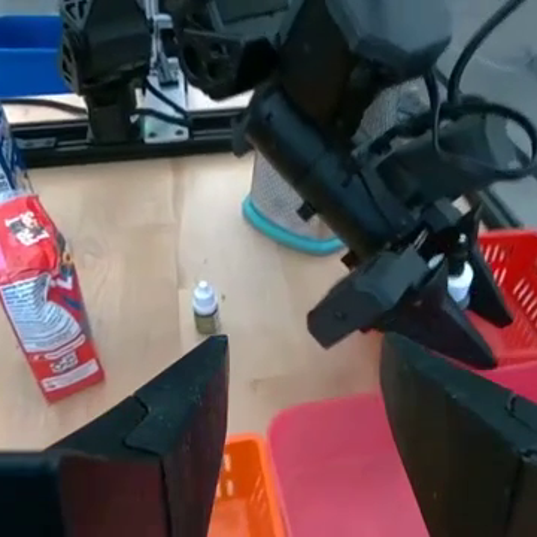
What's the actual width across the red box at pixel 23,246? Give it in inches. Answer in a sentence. To grasp the red box at pixel 23,246, the gripper must open about 1.9 in.
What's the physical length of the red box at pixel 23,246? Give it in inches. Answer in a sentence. The span of the red box at pixel 23,246 along its longest direction is 5.3 in.
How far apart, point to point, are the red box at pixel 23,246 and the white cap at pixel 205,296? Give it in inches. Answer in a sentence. The white cap at pixel 205,296 lies at a distance from the red box at pixel 23,246 of about 5.1 in.
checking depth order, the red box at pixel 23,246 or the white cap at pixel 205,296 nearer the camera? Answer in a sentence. Between the white cap at pixel 205,296 and the red box at pixel 23,246, the nearer to the camera turns out to be the red box.
